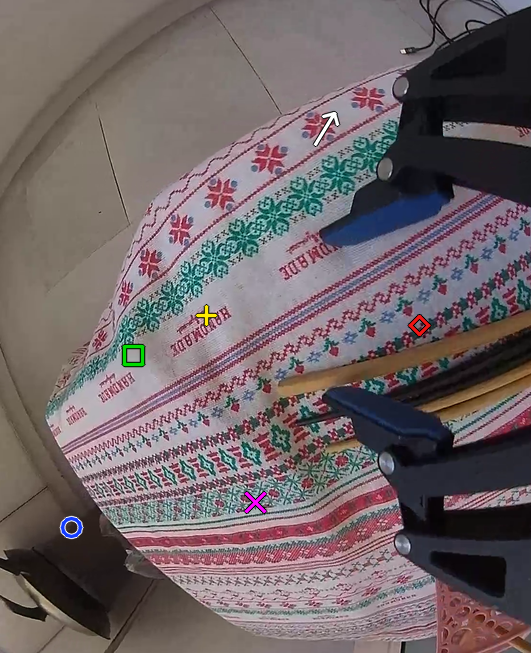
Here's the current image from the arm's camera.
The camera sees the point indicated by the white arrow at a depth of 104 millimetres.
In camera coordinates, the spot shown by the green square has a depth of 151 millimetres.
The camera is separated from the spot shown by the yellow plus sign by 143 millimetres.
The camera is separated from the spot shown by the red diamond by 117 millimetres.
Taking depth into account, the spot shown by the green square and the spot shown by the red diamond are 144 millimetres apart.
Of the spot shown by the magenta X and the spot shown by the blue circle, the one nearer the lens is the spot shown by the magenta X.
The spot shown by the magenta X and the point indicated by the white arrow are 210 millimetres apart.
